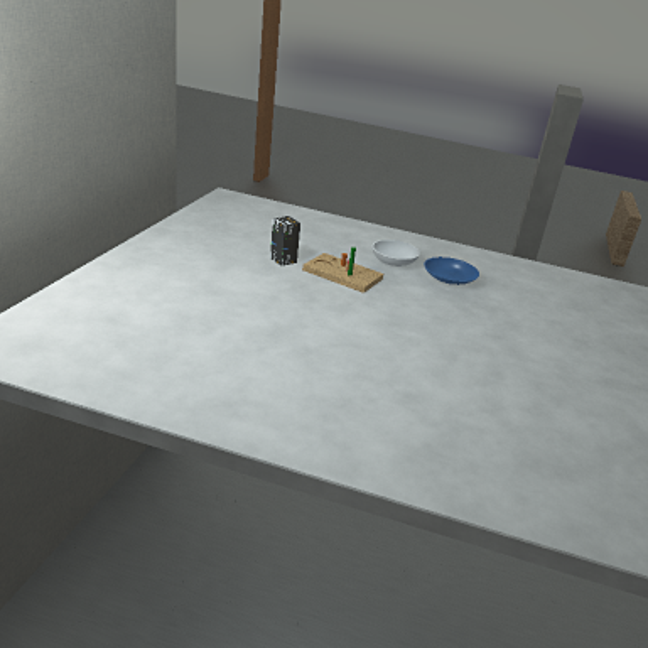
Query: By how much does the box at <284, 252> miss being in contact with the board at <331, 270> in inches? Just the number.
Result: 1.0
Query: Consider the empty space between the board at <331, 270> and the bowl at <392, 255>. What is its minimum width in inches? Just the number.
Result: 1.8
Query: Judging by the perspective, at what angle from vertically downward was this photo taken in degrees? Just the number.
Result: 60
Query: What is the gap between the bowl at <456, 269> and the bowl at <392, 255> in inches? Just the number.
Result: 0.6
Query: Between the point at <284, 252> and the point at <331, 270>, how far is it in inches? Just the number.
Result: 3.7
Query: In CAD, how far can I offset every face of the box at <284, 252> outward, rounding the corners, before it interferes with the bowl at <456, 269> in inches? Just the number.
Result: 9.5
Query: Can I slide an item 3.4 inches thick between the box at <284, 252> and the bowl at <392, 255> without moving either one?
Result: Yep.
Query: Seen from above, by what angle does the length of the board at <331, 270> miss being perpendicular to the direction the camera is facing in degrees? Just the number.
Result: 31
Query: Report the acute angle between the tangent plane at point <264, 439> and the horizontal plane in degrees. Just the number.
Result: 0
